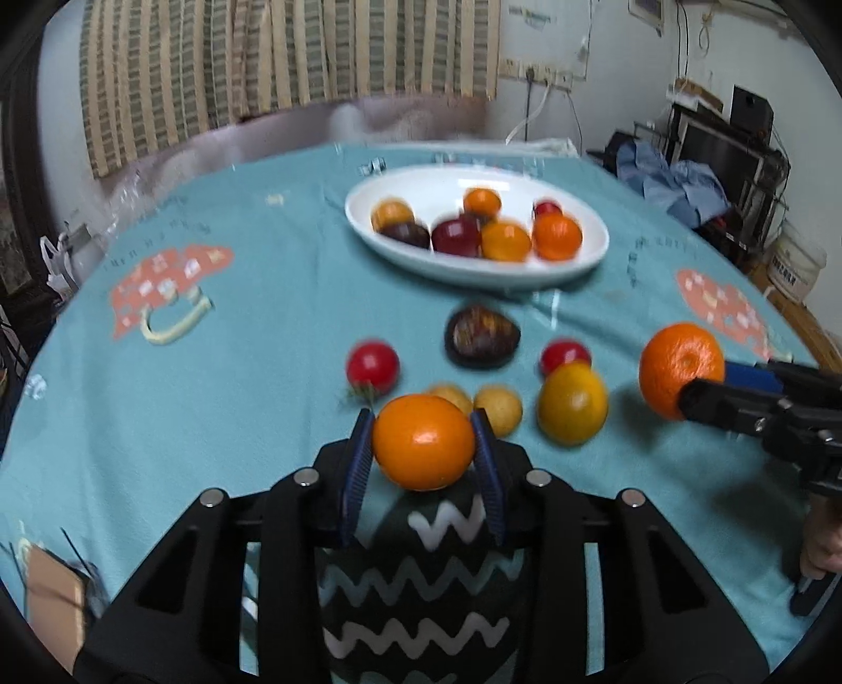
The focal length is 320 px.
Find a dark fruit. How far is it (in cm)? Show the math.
Pixel: (482, 337)
Edges: (446, 326), (514, 353)
Apparent size = sqrt((514 - 446)^2 + (353 - 326)^2) = 73 px
Actual size: about 4.2 cm
Depth = focal length * actual size / apparent size = 320 * 4.2 / 73 = 18.4 cm
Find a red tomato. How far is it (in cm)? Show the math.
Pixel: (372, 366)
Edges: (368, 340), (376, 396)
Apparent size = sqrt((376 - 368)^2 + (396 - 340)^2) = 57 px
Actual size: about 3.0 cm
Depth = focal length * actual size / apparent size = 320 * 3.0 / 57 = 16.8 cm
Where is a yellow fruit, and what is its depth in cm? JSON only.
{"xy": [572, 405], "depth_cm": 13.8}
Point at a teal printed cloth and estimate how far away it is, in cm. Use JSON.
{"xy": [237, 316], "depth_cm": 20.8}
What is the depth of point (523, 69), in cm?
86.0
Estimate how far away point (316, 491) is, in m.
0.07
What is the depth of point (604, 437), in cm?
15.0
